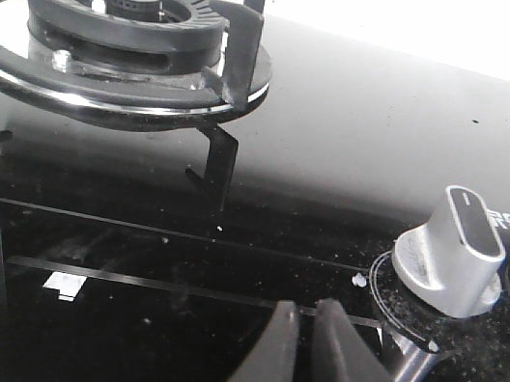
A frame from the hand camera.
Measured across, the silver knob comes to 38mm.
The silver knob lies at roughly 164mm from the camera.
